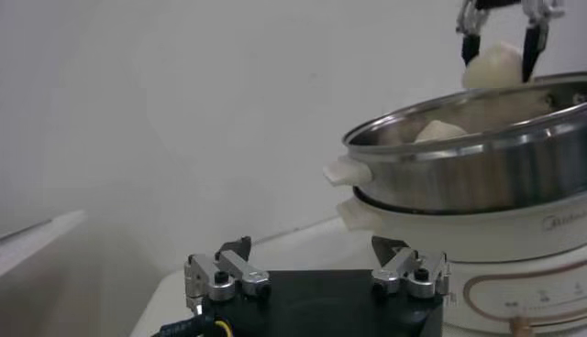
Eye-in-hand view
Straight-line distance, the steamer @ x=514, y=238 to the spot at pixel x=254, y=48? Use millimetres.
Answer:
538 millimetres or so.
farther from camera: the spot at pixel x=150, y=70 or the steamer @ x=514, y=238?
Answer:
It would be the spot at pixel x=150, y=70.
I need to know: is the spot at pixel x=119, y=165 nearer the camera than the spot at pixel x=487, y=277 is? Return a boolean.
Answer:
false
